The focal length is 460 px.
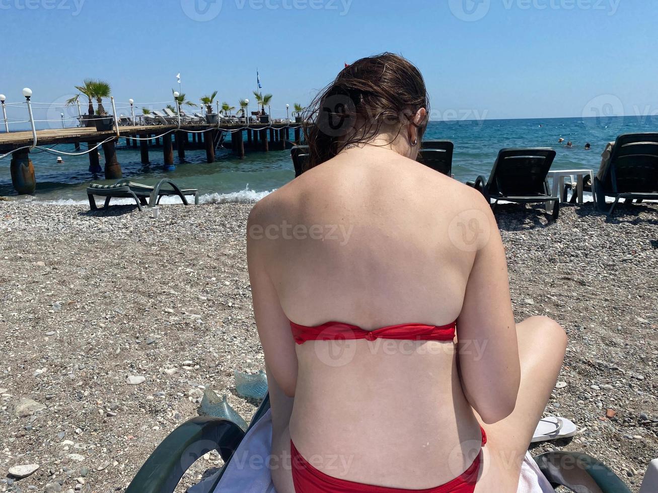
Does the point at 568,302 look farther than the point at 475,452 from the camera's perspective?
Yes

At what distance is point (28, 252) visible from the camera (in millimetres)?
5496

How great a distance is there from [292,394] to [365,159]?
720 millimetres

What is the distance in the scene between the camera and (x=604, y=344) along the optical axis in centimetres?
320

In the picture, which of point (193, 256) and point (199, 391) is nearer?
point (199, 391)

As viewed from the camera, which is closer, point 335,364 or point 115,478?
point 335,364

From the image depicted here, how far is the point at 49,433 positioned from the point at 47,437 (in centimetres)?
4

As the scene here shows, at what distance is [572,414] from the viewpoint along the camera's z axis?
2506mm

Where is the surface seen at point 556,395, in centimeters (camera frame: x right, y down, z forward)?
(134, 88, 270)

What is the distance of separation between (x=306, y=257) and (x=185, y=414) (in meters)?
1.98

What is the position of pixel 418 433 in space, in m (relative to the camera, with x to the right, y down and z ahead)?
(0.20, 0.42, 1.01)

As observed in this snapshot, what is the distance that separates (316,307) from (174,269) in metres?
4.26

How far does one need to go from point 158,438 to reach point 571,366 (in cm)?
252

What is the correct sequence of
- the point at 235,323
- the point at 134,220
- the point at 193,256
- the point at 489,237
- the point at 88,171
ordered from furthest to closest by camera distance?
the point at 88,171, the point at 134,220, the point at 193,256, the point at 235,323, the point at 489,237

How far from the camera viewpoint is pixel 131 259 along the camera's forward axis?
207 inches

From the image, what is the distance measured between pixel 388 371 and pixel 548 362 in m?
0.66

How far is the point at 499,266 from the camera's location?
3.34 ft

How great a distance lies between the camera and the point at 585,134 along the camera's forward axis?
47.7 m

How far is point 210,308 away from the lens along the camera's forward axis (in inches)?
157

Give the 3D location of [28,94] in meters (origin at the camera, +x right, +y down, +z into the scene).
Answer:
(-8.41, -4.25, 12.80)

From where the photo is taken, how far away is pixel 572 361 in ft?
9.89

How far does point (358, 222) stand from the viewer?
97 centimetres

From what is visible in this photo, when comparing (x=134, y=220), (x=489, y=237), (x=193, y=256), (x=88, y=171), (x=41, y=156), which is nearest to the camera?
(x=489, y=237)
